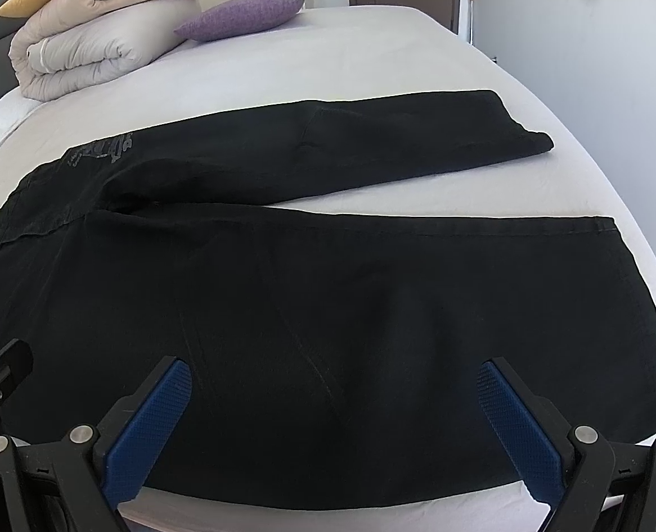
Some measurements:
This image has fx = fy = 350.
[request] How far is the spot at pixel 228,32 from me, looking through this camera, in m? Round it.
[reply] Approx. 1.17 meters.
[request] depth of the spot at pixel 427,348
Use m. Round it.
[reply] Approx. 0.22 meters.
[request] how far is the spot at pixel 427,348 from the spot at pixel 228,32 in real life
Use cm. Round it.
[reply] Approx. 148 centimeters.
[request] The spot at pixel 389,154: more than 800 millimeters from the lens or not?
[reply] No.
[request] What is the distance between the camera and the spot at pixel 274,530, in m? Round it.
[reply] Approx. 0.17 meters.
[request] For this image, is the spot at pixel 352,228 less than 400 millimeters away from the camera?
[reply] Yes.
